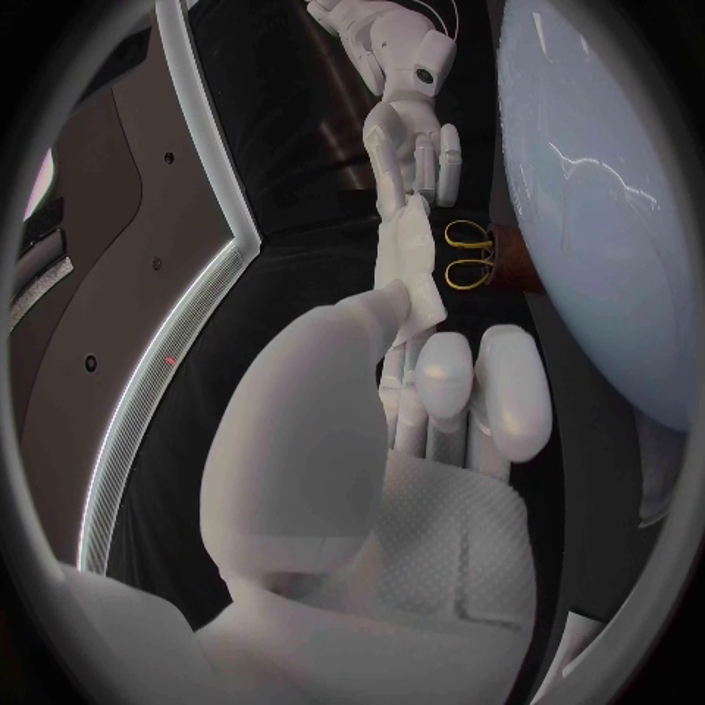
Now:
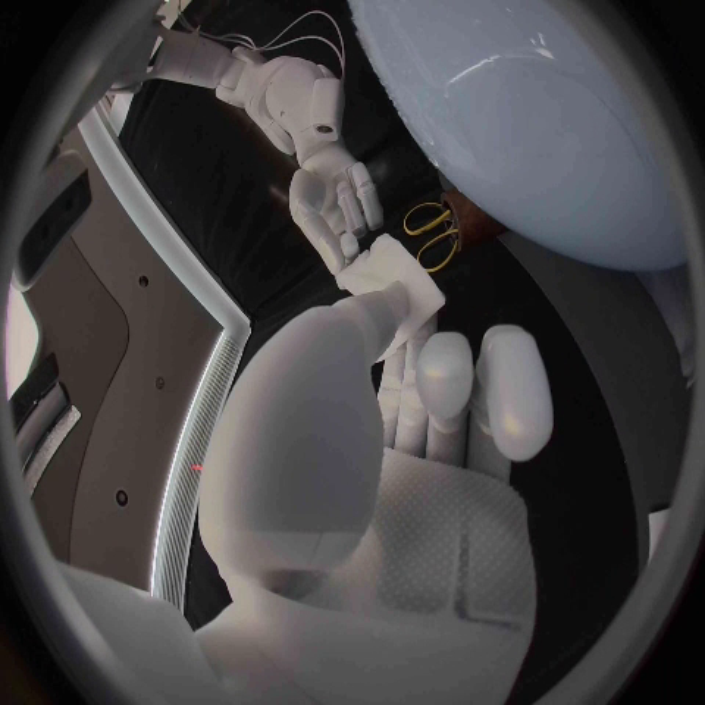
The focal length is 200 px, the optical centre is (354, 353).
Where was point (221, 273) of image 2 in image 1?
[247, 183]
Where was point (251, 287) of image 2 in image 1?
[273, 209]
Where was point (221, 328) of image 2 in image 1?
[231, 236]
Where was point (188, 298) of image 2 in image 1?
[208, 193]
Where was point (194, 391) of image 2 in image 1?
[188, 286]
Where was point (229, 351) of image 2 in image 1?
[233, 261]
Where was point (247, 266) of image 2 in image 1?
[275, 188]
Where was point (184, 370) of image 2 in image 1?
[183, 262]
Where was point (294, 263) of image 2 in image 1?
[322, 207]
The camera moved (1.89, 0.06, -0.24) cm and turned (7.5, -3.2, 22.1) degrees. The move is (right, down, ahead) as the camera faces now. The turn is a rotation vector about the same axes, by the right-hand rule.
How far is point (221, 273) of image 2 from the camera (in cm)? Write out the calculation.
In image 1: (247, 183)
Lens distortion: too large to triangulate
Estimated depth ~ 132.0 cm
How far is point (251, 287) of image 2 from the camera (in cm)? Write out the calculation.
In image 1: (273, 209)
Lens distortion: too large to triangulate
Estimated depth ~ 141.3 cm
